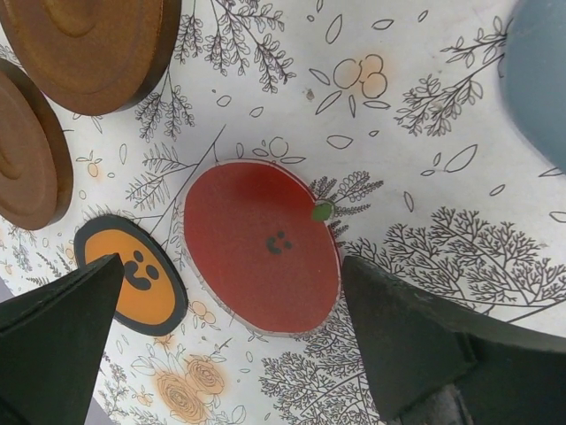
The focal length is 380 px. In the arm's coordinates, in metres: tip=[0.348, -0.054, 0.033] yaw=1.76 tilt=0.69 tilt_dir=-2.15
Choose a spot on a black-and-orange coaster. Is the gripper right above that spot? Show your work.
Black-and-orange coaster: at (153, 301)
Where the gripper would land: (260, 239)
Offset right in the picture ≈ -0.072 m
Offset up in the picture ≈ -0.061 m
Picture right, in the arm's axes = (cos(yaw), sin(yaw)) = (cos(1.76), sin(1.76)) = (-0.188, 0.982)
Picture up, in the arm's axes = (-sin(yaw), cos(yaw)) = (-0.982, -0.188)
Move = offset right · picture right + offset up · picture up = -0.072 · (-0.188, 0.982) + (-0.061) · (-0.982, -0.188) = (0.073, -0.059) m
New position = tip + move = (0.348, -0.054) + (0.073, -0.059) = (0.421, -0.113) m
Length of the move = √(0.073² + (-0.059)²) = 0.094 m
Lined up (within 0.02 m)? 0.094 ≥ 0.02, so no
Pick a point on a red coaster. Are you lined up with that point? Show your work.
Red coaster: at (262, 250)
Where the gripper would land: (260, 239)
Offset right in the picture ≈ 0.001 m
Offset up in the picture ≈ -0.005 m
Picture right, in the arm's axes = (cos(yaw), sin(yaw)) = (cos(1.76), sin(1.76)) = (-0.188, 0.982)
Picture up, in the arm's axes = (-sin(yaw), cos(yaw)) = (-0.982, -0.188)
Move = offset right · picture right + offset up · picture up = 0.001 · (-0.188, 0.982) + (-0.005) · (-0.982, -0.188) = (0.005, 0.002) m
New position = tip + move = (0.348, -0.054) + (0.005, 0.002) = (0.353, -0.052) m
Length of the move = √(0.005² + 0.002²) = 0.005 m
Lined up (within 0.02 m)? 0.005 < 0.02, so yes
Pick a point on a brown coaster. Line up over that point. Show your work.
Brown coaster: at (7, 132)
Where the gripper would land: (260, 239)
Offset right in the picture ≈ -0.173 m
Offset up in the picture ≈ 0.031 m
Picture right, in the arm's axes = (cos(yaw), sin(yaw)) = (cos(1.76), sin(1.76)) = (-0.188, 0.982)
Picture up, in the arm's axes = (-sin(yaw), cos(yaw)) = (-0.982, -0.188)
Move = offset right · picture right + offset up · picture up = -0.173 · (-0.188, 0.982) + 0.031 · (-0.982, -0.188) = (0.002, -0.176) m
New position = tip + move = (0.348, -0.054) + (0.002, -0.176) = (0.350, -0.230) m
Length of the move = √(0.002² + (-0.176)²) = 0.176 m
Lined up already (within 0.02 m)? 0.176 ≥ 0.02, so no
